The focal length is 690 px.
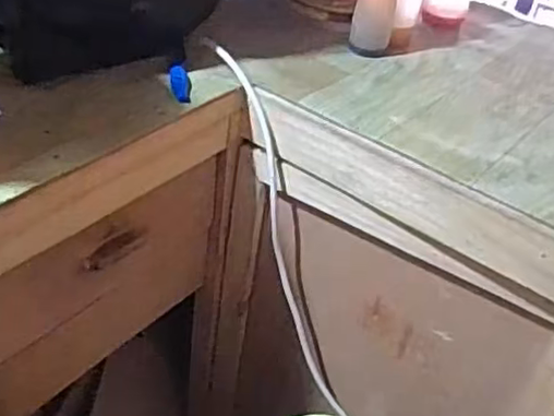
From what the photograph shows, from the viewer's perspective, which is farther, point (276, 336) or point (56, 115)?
point (276, 336)

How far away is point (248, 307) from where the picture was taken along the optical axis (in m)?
1.16

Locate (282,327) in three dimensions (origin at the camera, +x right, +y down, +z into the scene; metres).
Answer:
(0.009, 0.193, 1.116)

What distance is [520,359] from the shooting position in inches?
35.65

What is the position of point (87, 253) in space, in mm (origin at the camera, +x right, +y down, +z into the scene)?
(-239, 58, 855)

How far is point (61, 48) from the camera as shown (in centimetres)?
87.9

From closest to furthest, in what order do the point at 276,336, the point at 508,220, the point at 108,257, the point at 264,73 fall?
the point at 508,220
the point at 108,257
the point at 264,73
the point at 276,336

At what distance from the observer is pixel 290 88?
3.128 ft

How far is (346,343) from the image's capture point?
105.5 cm

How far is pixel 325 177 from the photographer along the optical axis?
936 mm

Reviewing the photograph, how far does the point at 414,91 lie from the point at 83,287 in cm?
52.9

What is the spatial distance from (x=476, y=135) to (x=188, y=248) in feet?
1.46

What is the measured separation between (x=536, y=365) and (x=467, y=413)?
144 mm

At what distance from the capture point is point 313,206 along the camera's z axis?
3.212 feet

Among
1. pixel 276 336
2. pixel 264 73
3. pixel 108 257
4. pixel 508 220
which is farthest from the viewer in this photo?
pixel 276 336

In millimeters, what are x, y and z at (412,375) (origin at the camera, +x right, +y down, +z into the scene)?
(198, 245, 1017)

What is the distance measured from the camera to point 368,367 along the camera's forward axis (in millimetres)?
1049

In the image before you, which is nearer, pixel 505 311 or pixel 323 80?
pixel 505 311

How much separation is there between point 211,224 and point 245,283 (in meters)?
0.13

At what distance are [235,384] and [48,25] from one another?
28.52 inches

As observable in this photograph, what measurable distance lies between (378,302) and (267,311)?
21.5 cm

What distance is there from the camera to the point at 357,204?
3.042 ft

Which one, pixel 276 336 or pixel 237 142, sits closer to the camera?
pixel 237 142
